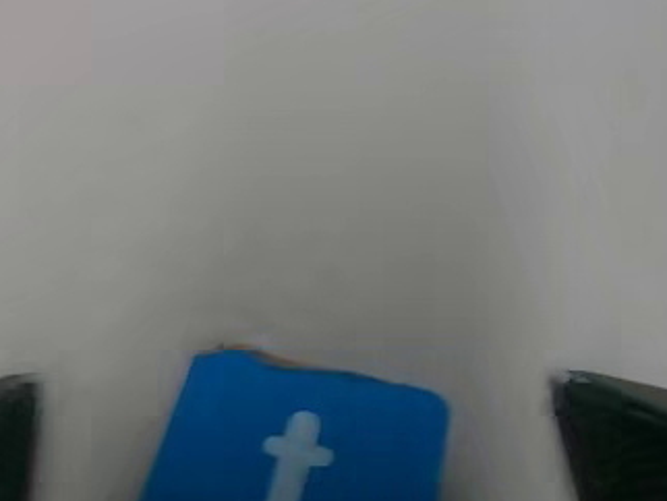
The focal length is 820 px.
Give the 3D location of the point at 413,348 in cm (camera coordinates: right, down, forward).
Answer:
(1.0, 1.3, 11.3)

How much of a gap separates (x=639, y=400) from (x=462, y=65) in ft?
0.260

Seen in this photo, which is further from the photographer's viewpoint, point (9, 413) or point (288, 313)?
point (288, 313)

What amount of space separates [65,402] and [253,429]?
0.029m

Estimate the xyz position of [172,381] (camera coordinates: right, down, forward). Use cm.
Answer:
(-2.1, 1.8, 10.7)

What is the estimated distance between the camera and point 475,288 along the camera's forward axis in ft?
0.392

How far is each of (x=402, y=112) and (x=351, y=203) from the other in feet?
0.073

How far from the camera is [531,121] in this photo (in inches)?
5.56

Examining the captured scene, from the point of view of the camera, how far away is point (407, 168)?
0.134 metres

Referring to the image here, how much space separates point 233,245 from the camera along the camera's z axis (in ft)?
0.399

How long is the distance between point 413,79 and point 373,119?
0.48 inches

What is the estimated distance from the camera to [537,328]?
0.115 meters

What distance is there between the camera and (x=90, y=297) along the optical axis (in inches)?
4.47

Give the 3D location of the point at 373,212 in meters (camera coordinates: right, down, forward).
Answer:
(0.006, -0.006, 0.128)

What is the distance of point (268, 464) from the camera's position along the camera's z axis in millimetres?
88

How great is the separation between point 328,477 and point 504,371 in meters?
0.033

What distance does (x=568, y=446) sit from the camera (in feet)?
0.339

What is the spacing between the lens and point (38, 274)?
11.5cm

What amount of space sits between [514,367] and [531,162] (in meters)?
0.038
